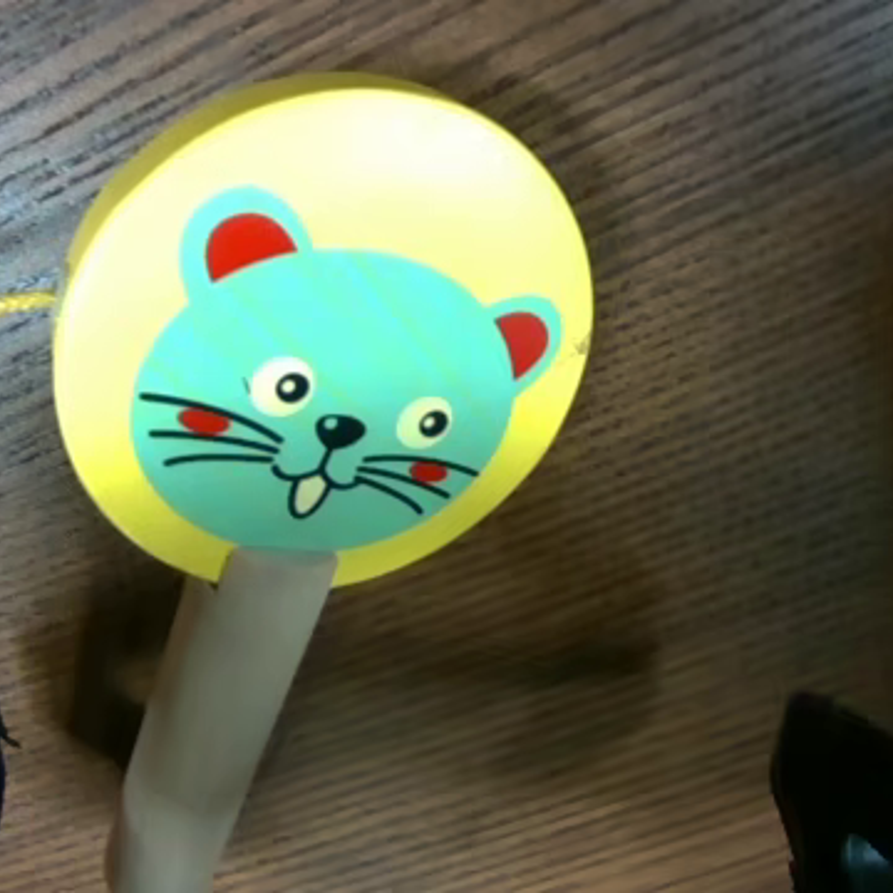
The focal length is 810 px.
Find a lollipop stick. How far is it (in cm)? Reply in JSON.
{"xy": [246, 621], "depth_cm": 8.4}
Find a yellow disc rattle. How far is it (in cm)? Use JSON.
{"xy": [323, 313], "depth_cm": 6.9}
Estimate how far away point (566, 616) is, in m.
0.105
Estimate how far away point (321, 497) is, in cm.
7.9
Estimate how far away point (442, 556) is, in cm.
10.1
